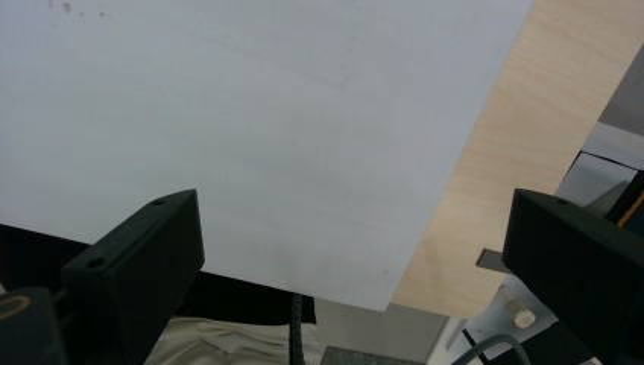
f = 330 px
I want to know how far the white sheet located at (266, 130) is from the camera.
300 millimeters
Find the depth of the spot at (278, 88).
290 millimeters
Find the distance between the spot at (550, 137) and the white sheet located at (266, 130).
292 millimeters
